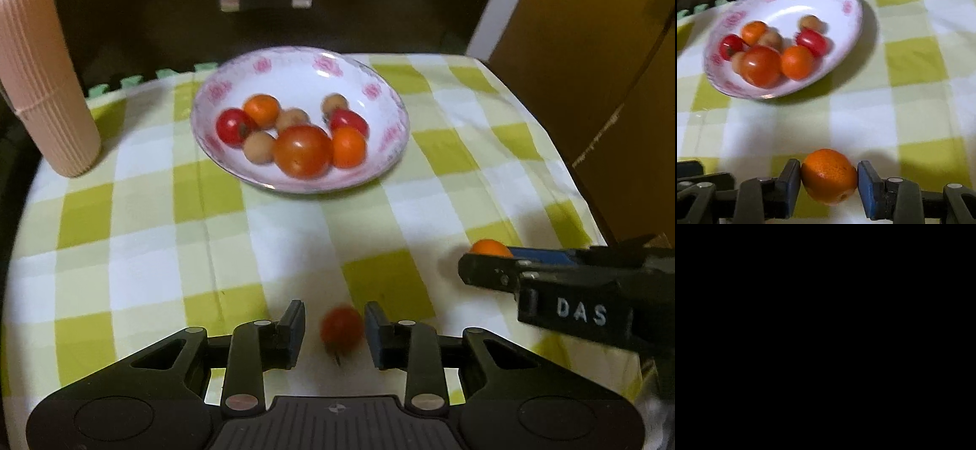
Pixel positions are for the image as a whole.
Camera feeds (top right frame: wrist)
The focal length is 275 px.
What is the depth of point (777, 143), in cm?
24.9
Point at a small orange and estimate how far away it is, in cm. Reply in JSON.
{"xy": [830, 175], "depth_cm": 13.5}
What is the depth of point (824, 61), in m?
0.271
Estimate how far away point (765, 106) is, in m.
0.275
